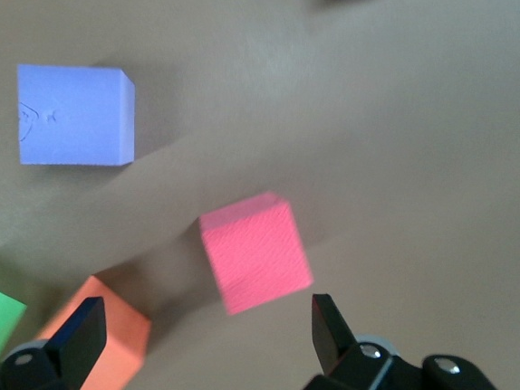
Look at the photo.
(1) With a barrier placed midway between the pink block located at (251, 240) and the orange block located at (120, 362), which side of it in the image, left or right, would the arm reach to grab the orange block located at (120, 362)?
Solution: left
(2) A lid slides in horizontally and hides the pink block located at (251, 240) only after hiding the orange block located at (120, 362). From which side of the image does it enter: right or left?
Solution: left
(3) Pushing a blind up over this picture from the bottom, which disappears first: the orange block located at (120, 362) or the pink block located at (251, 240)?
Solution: the orange block
